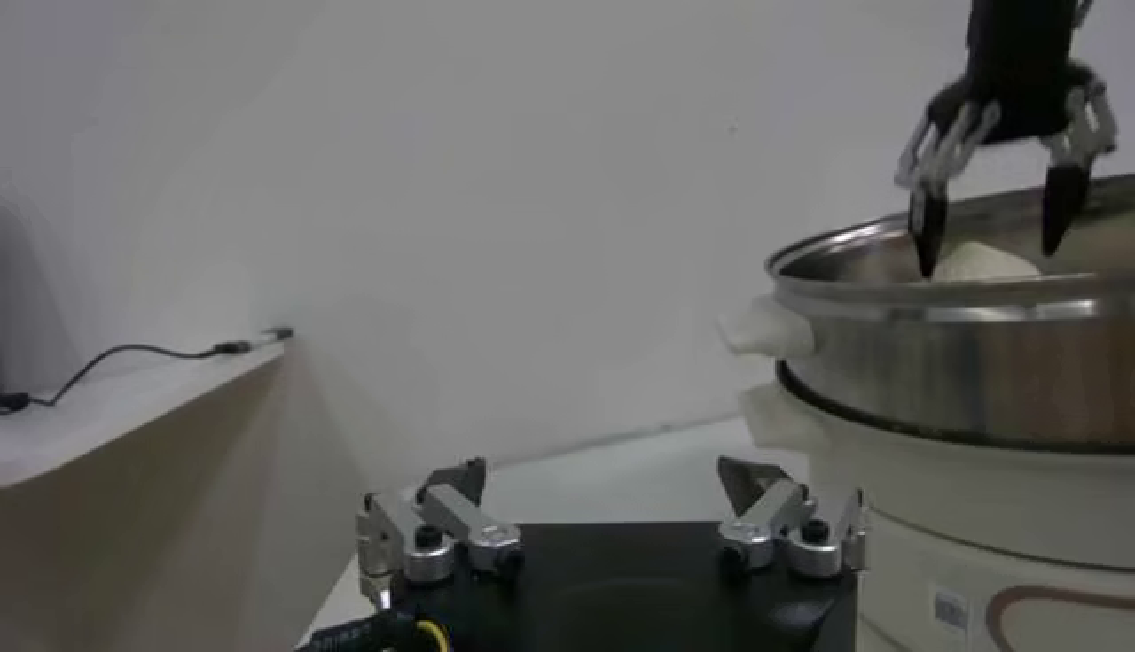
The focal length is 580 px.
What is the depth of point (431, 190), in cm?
65.3
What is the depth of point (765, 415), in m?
0.360
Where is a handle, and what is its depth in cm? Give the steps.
Position in the image: (767, 332)
Edge pixels: (719, 327), (811, 327)
Size in pixels = 811 - 719 = 92 px
Real size: about 5.5 cm
Distance = focal length * real size / size in pixels = 580 * 5.5 / 92 = 34.7 cm
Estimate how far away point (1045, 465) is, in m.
0.236
